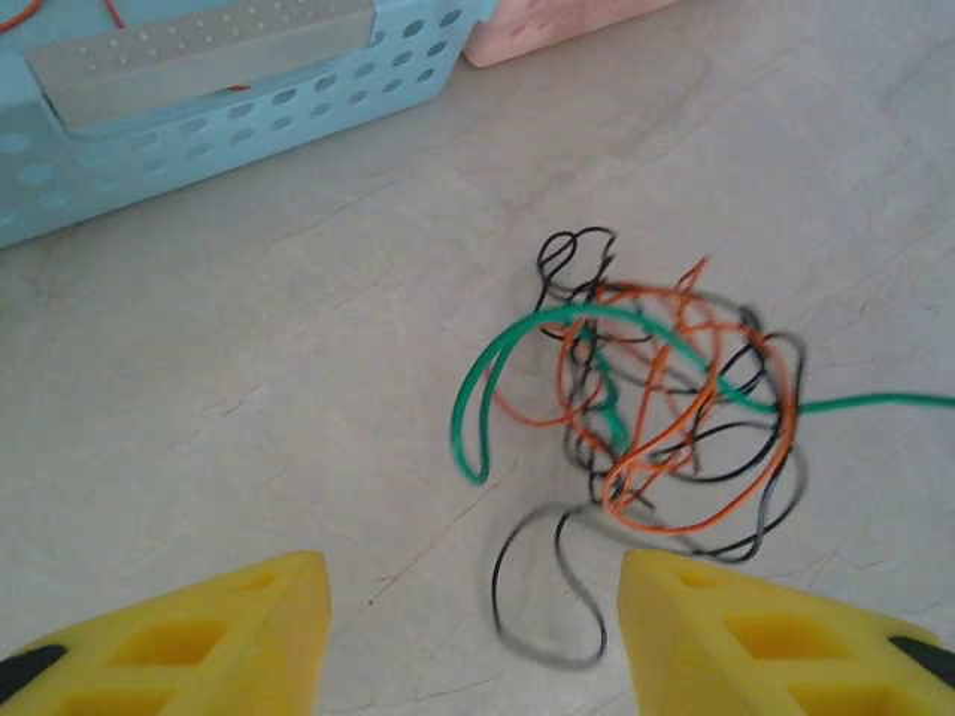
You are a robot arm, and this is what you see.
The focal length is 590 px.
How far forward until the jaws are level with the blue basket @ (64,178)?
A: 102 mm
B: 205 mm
A: 102 mm
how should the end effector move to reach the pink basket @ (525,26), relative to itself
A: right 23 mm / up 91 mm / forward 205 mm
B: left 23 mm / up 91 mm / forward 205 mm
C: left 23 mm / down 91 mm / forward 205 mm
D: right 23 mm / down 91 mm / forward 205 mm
A: right 23 mm / up 91 mm / forward 205 mm
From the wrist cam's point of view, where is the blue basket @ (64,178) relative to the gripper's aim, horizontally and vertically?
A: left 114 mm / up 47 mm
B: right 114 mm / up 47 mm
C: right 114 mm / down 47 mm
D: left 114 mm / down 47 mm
A: left 114 mm / up 47 mm
